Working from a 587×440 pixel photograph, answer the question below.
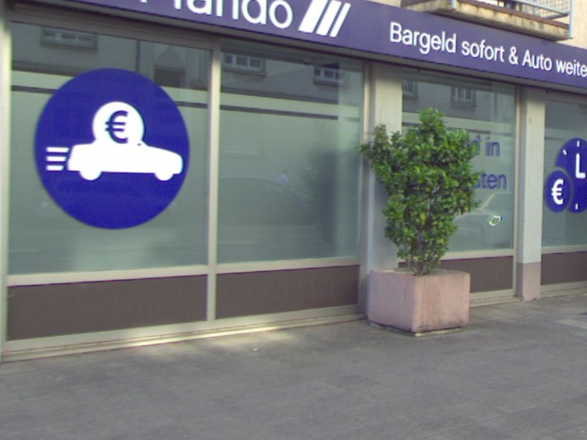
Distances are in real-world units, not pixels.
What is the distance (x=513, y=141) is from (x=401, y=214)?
2128 millimetres

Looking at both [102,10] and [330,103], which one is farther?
[330,103]

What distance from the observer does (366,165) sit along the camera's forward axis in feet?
24.6

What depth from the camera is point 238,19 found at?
6.07m

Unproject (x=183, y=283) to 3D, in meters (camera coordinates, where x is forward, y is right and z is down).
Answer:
(6.54, -0.88, 0.50)

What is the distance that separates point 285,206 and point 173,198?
1064 mm

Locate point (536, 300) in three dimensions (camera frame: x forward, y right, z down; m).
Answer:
(8.54, 2.75, 0.89)

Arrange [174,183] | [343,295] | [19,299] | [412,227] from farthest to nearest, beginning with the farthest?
[343,295]
[412,227]
[174,183]
[19,299]

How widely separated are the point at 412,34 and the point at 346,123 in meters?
1.12

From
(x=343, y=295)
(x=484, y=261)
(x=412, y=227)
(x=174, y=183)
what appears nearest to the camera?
(x=174, y=183)

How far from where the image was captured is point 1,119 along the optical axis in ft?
18.5

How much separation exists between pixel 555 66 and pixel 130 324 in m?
5.12

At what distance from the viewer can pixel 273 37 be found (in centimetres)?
675

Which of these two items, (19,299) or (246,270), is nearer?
(19,299)

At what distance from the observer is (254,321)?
22.8ft

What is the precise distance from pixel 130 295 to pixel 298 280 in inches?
61.0

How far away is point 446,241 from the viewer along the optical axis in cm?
820

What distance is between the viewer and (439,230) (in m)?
6.91

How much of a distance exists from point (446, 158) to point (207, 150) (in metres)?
2.16

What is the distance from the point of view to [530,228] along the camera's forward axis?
880cm

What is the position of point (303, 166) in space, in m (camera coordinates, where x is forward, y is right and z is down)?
(7.14, 0.11, -0.47)

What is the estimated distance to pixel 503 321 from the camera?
7.32m

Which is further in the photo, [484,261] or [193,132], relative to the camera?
[484,261]
